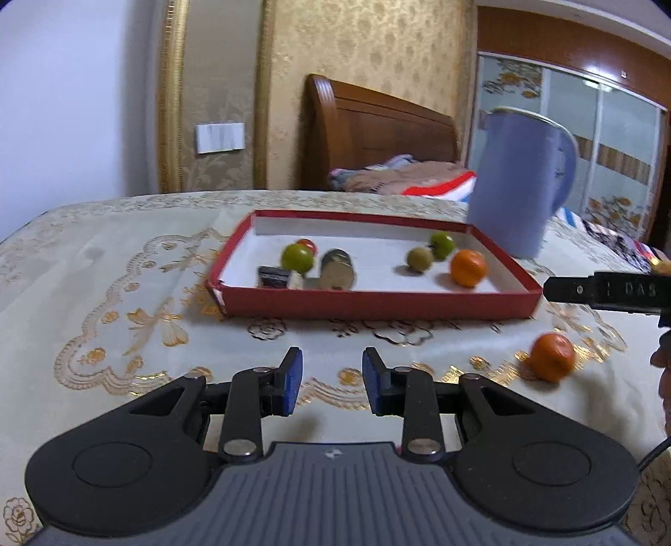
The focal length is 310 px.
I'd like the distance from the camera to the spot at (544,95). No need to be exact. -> ~247 cm
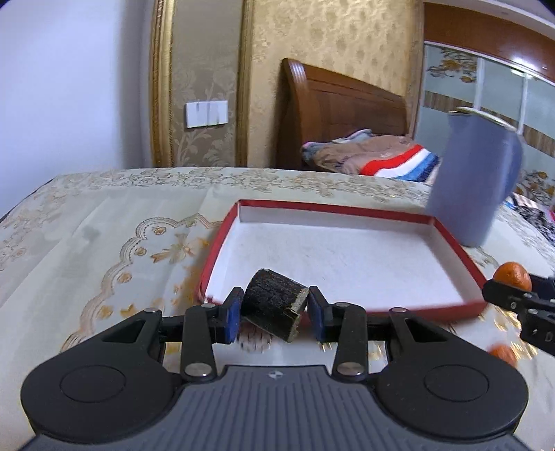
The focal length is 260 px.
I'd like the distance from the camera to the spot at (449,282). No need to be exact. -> ~29 cm
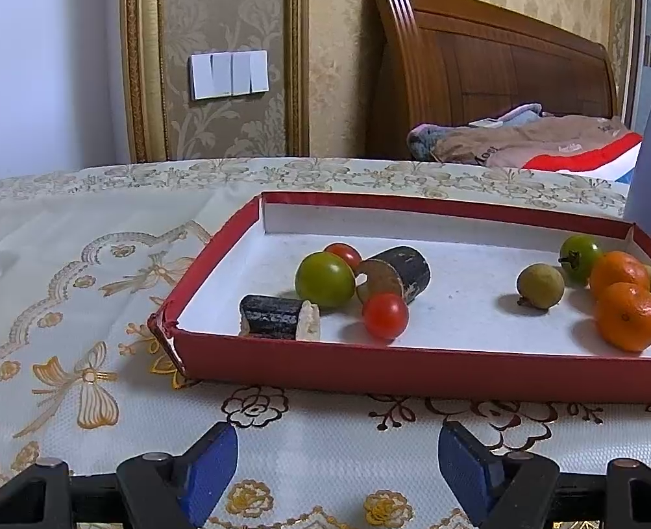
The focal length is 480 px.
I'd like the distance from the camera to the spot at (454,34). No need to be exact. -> ~128 cm
